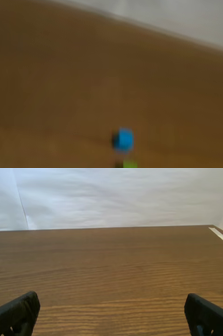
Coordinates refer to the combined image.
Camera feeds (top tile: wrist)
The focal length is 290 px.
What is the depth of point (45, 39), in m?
0.621
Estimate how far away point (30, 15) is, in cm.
64.6
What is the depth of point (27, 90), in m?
0.532
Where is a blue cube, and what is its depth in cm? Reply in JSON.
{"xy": [122, 139], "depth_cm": 52.2}
